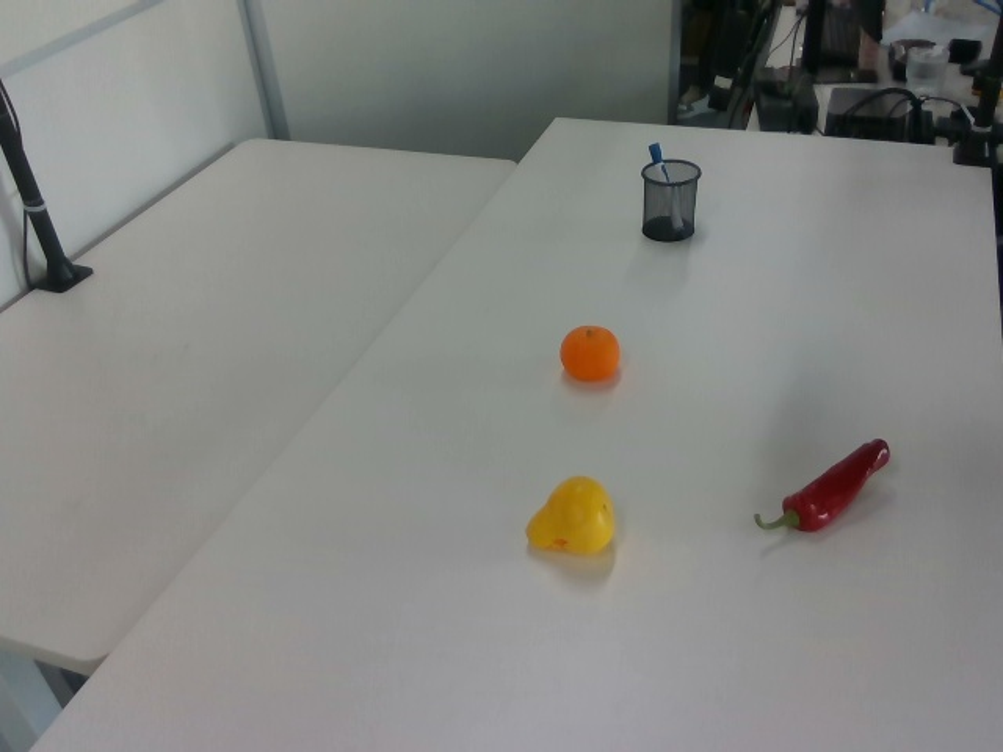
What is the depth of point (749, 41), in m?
0.983
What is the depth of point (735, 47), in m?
0.947
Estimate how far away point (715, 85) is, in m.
0.989
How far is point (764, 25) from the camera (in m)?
0.972
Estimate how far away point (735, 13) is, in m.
0.937
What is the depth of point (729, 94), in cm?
99.5
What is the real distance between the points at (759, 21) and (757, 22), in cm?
0.6
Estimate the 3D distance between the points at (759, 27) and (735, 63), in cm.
5.6
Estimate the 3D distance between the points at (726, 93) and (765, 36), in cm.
9.2
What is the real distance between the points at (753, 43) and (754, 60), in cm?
8.8
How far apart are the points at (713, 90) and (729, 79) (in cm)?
2.0
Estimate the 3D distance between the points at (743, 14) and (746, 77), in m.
0.141
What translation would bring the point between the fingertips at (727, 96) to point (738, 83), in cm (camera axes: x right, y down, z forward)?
2.0, -2.3, 3.2
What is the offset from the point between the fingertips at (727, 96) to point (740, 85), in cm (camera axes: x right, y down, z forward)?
2.2, -2.2, 3.2
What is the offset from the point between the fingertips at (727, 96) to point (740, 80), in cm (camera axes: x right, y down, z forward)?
2.1, -2.6, 2.9
